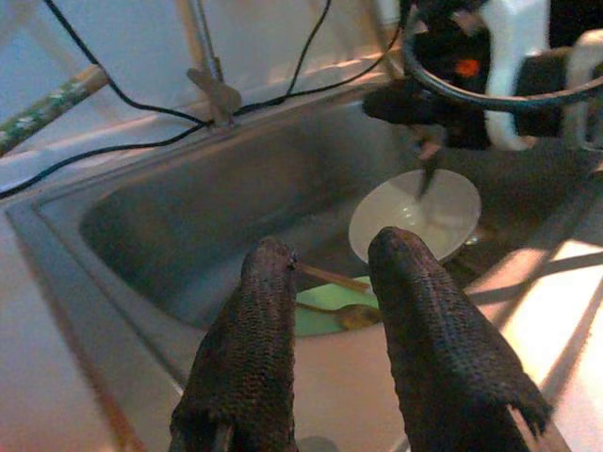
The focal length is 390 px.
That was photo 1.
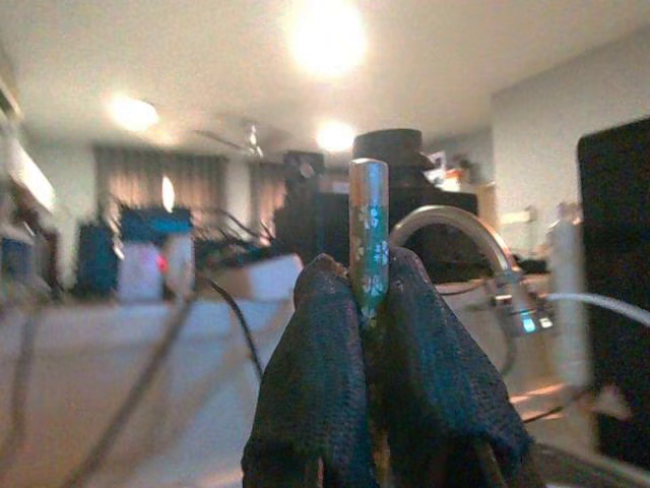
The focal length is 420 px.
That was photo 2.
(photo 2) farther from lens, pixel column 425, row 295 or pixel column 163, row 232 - Pixel column 163, row 232
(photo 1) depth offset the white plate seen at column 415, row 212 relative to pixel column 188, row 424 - 415 mm
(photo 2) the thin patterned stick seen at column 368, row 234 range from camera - 83 mm
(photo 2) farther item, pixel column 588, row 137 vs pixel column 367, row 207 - Pixel column 588, row 137
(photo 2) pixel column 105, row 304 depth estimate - 399 mm
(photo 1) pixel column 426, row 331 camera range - 65 mm
